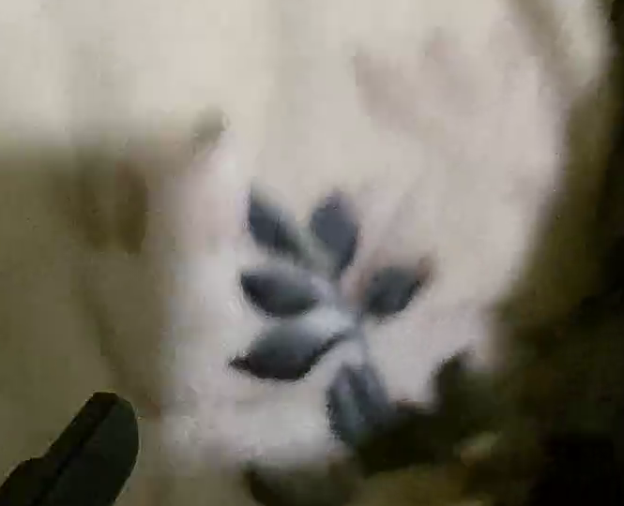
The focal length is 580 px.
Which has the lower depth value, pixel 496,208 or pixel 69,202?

pixel 69,202

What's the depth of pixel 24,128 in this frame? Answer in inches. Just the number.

5.3

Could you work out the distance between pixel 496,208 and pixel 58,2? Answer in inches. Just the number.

5.6

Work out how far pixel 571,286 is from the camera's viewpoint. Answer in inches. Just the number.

6.7

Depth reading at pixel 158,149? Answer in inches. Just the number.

5.6

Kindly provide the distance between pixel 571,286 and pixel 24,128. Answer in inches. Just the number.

6.6

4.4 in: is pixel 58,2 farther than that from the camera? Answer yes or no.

Yes.

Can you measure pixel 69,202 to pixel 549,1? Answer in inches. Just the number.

6.0

